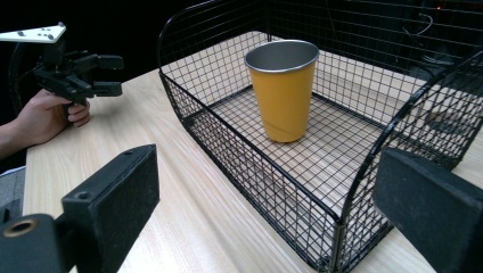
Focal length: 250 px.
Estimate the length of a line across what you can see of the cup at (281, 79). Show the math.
Actual size: about 13.3 cm
Edge pixels: (281, 40), (281, 142)
Size in the image = 142 - 40 = 102 px
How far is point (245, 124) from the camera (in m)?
0.390
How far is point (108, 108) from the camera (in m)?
0.512
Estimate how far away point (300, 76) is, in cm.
26.4
